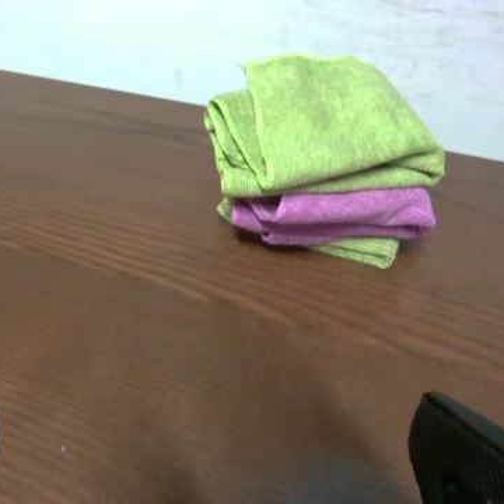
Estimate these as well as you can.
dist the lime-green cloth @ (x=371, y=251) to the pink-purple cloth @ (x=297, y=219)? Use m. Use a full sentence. The 3D distance between the lime-green cloth @ (x=371, y=251) and the pink-purple cloth @ (x=297, y=219) comes to 0.080 meters.
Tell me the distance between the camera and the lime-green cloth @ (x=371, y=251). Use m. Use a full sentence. Judging by eye, the lime-green cloth @ (x=371, y=251) is 0.361 meters from the camera.
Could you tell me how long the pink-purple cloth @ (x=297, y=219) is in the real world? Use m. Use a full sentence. From one end to the other, the pink-purple cloth @ (x=297, y=219) is roughly 0.146 meters.
